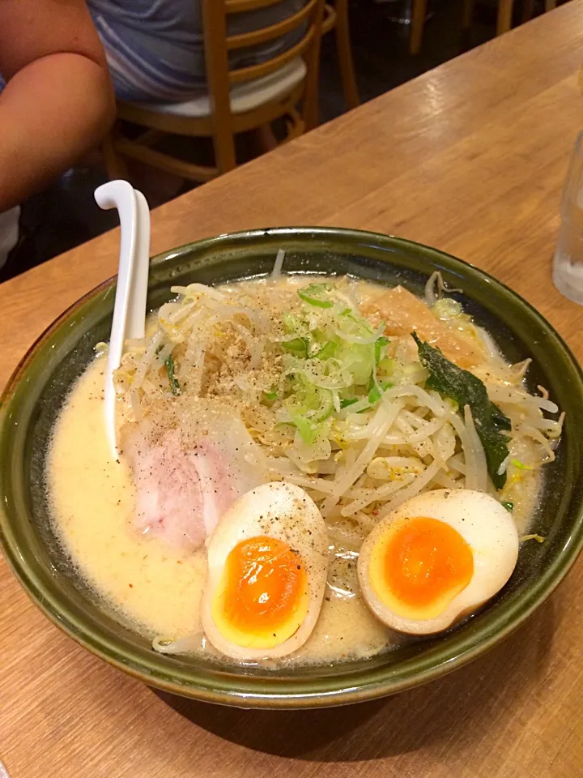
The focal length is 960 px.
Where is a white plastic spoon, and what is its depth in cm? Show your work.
Position in the image: (126, 282)
Edge pixels: (114, 457), (131, 187)
Size in the image = sqrt((131 - 114)^2 + (457 - 187)^2) = 271 px
Actual size ≈ 10.3 cm
Depth = focal length * actual size / size in the image = 960 * 10.3 / 271 = 36.5 cm
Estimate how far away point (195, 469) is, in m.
0.326
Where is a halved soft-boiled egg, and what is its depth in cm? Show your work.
Position in the image: (265, 574)
Edge pixels: (244, 660), (285, 483)
Size in the image = sqrt((285 - 244)^2 + (660 - 483)^2) = 182 px
Actual size ≈ 5.4 cm
Depth = focal length * actual size / size in the image = 960 * 5.4 / 182 = 28.5 cm
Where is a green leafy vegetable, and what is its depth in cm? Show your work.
Position in the image: (473, 399)
Edge pixels: (414, 332), (505, 481)
Size in the image = sqrt((505 - 414)^2 + (481 - 332)^2) = 175 px
Actual size ≈ 5.8 cm
Depth = focal length * actual size / size in the image = 960 * 5.8 / 175 = 31.8 cm
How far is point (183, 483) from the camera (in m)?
0.324
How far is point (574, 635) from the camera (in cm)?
30.2
